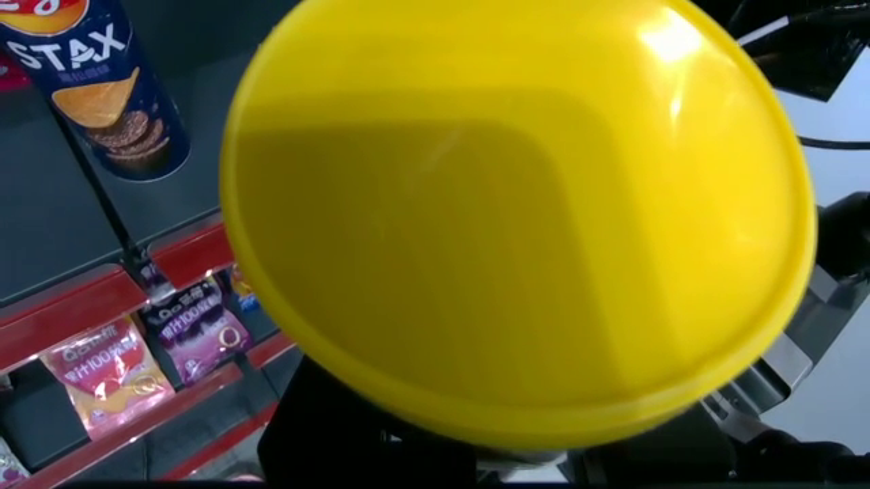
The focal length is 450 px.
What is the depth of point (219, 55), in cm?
39.9
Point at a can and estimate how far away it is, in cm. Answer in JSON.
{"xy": [71, 41], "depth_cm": 22.8}
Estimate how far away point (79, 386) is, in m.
0.61
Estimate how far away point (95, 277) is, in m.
0.31
